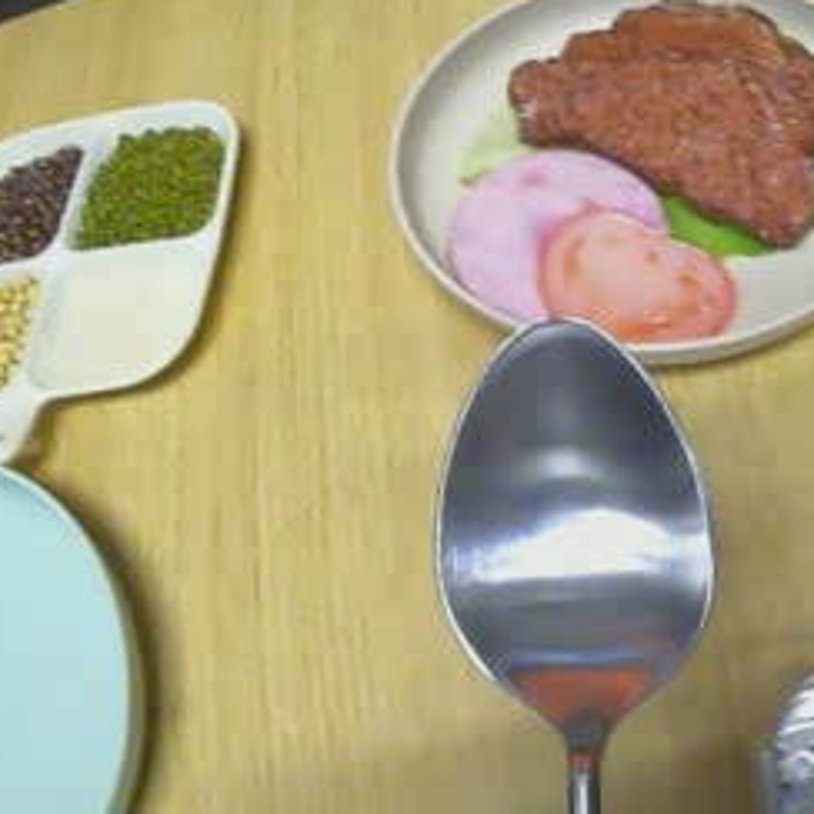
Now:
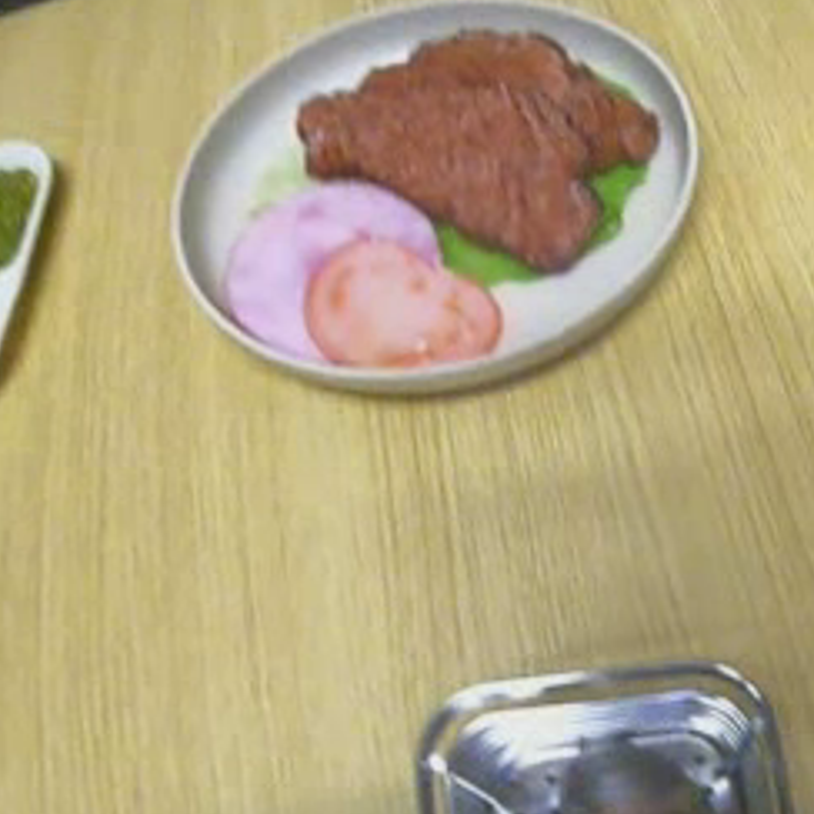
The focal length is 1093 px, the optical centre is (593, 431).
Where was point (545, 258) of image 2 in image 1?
[778, 233]
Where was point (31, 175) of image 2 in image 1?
[215, 135]
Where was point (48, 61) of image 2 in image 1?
[209, 23]
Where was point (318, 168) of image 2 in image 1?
[534, 136]
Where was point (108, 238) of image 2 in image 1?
[305, 203]
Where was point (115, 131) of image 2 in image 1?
[297, 94]
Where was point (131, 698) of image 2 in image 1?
[369, 676]
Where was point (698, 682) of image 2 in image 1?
out of view
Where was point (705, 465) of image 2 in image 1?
out of view
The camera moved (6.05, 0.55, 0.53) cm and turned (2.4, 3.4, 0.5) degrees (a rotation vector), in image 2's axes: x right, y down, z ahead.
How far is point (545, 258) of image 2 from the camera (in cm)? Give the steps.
Match in image 1: (778, 233)
Lens distortion: too large to triangulate
Depth: about 38.0 cm
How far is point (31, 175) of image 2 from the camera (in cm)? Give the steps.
Match in image 1: (215, 135)
Lens distortion: too large to triangulate
Depth: about 44.3 cm
